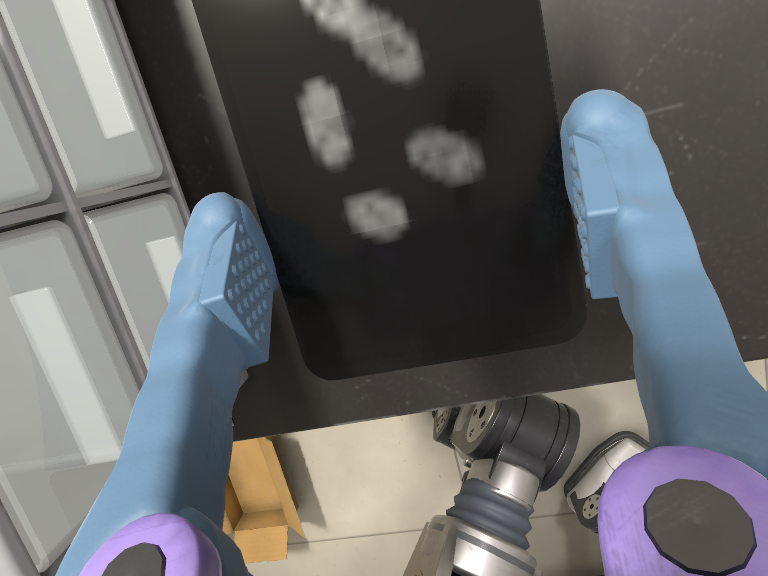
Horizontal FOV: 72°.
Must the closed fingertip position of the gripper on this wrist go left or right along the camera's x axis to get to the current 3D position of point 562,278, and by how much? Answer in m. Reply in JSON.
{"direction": "right", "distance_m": 0.039}

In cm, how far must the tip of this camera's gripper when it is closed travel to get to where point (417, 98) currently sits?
2.4

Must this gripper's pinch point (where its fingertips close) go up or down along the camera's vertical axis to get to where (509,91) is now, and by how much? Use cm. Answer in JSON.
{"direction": "up", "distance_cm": 2.2}

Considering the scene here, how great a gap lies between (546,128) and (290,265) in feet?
0.24

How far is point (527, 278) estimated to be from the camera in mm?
133

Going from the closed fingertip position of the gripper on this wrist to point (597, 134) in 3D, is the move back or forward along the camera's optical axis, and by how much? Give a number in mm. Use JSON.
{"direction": "back", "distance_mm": 27}

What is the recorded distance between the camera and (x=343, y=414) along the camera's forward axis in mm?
325

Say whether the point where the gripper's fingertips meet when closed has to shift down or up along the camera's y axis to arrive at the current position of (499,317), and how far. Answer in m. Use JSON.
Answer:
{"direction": "down", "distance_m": 0.030}

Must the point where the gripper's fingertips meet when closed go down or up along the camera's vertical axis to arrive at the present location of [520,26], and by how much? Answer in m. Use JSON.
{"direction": "up", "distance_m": 0.035}

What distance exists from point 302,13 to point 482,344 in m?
0.09

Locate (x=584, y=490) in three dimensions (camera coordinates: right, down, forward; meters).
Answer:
(0.392, 0.396, 1.041)

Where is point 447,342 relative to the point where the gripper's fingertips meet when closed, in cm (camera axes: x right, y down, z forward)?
(1.2, 3.7, 0.8)

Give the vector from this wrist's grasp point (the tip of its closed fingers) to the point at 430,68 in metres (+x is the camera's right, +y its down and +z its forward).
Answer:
(0.005, -0.028, -0.012)

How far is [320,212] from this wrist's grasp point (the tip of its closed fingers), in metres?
0.02

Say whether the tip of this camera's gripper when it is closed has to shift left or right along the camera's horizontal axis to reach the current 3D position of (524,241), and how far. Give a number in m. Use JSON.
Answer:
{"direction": "right", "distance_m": 0.029}

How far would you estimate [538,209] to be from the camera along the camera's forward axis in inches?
5.04

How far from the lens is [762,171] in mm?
253

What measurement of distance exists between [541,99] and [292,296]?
79 millimetres

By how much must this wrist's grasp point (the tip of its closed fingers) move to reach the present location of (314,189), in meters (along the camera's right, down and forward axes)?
(-0.023, -0.002, 0.000)

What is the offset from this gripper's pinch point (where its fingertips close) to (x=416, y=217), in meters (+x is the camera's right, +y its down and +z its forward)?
(0.003, 0.005, -0.001)
